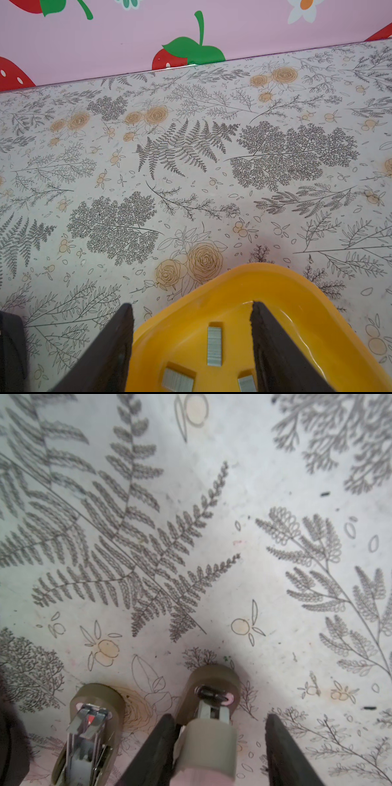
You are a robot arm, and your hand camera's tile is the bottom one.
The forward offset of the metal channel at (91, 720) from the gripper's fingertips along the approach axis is 15 millimeters.
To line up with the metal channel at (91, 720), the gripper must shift left.
